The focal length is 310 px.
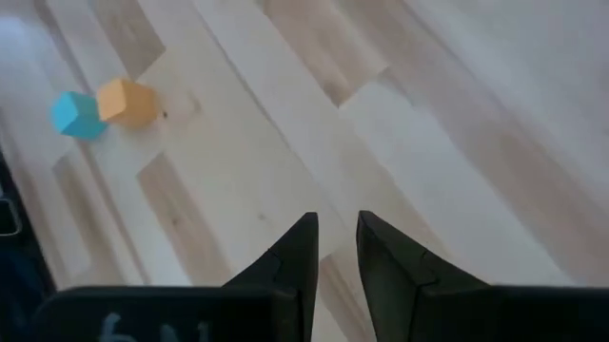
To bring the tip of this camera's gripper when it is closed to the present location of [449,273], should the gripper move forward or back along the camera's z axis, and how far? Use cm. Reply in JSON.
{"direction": "back", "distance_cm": 4.5}

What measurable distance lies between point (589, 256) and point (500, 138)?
7.6cm

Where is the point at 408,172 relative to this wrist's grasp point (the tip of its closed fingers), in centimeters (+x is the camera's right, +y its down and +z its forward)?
(5.2, -1.9, 8.4)

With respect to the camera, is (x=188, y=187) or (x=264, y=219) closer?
(x=264, y=219)

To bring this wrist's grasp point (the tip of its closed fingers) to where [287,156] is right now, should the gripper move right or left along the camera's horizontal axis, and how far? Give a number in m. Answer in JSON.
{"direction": "left", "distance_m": 0.026}

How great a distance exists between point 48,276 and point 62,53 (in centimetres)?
22.4

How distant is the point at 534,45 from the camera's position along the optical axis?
0.175m

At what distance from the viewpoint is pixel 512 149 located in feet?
0.575

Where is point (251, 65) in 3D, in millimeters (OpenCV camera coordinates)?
(-44, -84, 237)

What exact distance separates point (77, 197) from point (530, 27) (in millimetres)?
382

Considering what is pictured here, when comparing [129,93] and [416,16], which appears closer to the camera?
[416,16]

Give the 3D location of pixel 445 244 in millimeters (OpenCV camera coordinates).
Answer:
(81, 42, 183)

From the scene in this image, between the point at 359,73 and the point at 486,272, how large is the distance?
0.477ft

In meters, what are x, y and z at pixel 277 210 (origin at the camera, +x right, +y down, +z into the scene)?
(-0.023, 0.026, 0.221)

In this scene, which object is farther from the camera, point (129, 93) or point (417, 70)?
point (129, 93)

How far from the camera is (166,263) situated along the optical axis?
0.250 m

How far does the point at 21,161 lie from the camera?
322 mm

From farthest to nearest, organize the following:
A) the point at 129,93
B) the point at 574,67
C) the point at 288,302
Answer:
1. the point at 129,93
2. the point at 574,67
3. the point at 288,302

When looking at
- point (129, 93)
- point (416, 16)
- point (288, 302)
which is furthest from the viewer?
point (129, 93)

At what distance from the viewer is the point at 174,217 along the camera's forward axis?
0.823ft

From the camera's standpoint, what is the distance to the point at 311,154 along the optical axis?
0.215 m

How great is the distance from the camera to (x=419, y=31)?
197 millimetres

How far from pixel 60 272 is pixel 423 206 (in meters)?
0.332

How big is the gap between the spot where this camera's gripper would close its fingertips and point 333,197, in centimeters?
9.9

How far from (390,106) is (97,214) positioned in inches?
10.71

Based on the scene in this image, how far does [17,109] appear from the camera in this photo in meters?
0.330

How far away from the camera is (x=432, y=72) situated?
19.3 cm
